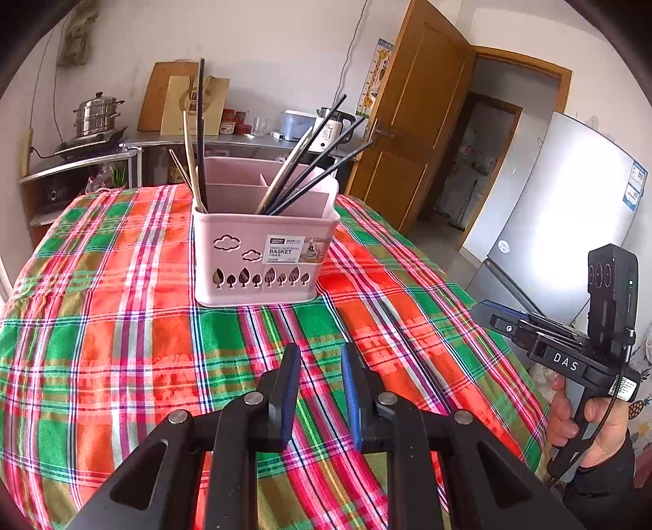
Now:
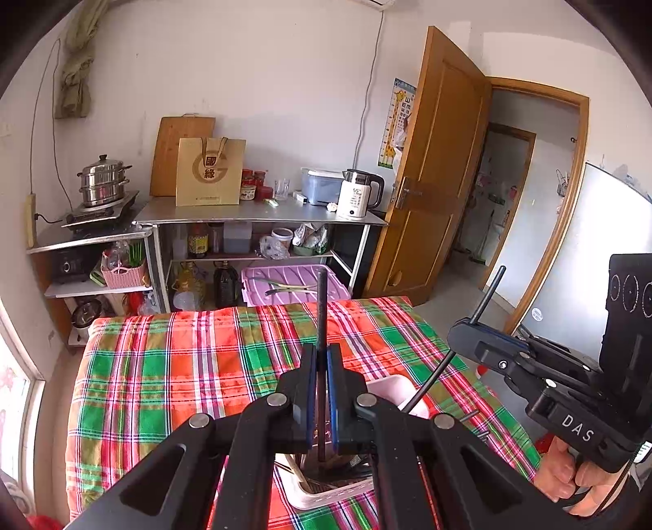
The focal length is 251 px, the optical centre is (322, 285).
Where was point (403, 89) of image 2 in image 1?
[386, 49]
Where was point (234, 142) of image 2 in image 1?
[219, 80]
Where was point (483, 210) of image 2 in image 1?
[466, 178]
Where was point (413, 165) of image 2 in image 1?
[386, 109]
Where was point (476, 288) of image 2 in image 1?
[454, 249]
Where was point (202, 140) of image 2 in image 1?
[190, 78]
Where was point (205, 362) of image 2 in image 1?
[161, 206]
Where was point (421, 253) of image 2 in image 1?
[394, 198]
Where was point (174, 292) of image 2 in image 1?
hidden
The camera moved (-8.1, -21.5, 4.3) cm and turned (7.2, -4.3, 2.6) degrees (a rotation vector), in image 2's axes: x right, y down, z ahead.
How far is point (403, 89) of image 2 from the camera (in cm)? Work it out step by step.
In image 1: (386, 49)
Lens distortion: too large to triangulate
Depth ≈ 126.5 cm
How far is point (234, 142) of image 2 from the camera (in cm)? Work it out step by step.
In image 1: (219, 80)
Lens distortion: too large to triangulate
Depth ≈ 92.9 cm
